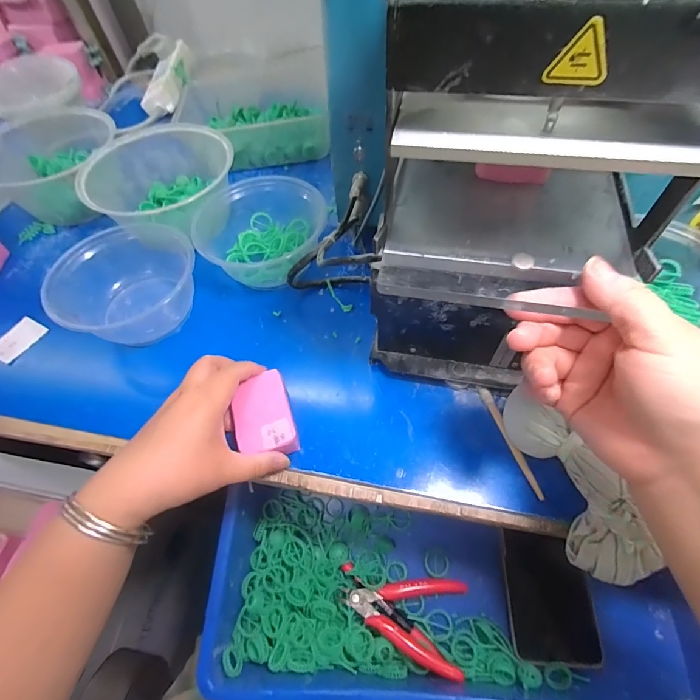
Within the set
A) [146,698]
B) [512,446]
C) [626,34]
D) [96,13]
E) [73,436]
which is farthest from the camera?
[96,13]

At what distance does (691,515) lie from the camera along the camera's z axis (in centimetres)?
16.6

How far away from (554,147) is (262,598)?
0.429 m

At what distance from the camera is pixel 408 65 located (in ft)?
0.503

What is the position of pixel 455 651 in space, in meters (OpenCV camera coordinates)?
(0.098, 0.280, 0.356)

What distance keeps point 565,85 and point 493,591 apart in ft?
1.351

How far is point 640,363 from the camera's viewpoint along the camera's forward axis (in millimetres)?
170

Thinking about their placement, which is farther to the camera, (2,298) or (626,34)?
(2,298)

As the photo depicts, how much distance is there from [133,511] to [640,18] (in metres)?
0.336

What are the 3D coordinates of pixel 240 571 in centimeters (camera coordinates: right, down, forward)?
(-10.7, 21.7, 37.7)

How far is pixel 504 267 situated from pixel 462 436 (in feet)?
0.507

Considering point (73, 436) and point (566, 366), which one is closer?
point (566, 366)

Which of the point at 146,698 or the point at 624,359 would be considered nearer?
the point at 624,359

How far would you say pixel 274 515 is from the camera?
421mm

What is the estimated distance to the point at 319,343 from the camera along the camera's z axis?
1.235 ft

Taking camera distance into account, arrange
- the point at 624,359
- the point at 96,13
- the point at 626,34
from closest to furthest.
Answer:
the point at 626,34
the point at 624,359
the point at 96,13

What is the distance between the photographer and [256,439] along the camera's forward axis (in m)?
0.301

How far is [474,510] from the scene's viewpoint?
29.1 centimetres

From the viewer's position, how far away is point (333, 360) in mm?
365

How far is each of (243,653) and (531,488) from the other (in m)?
0.299

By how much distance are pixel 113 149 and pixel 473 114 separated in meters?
0.450

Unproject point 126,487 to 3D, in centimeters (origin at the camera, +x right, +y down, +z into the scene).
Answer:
(-14.3, 8.9, 24.7)

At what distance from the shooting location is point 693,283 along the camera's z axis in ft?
1.142
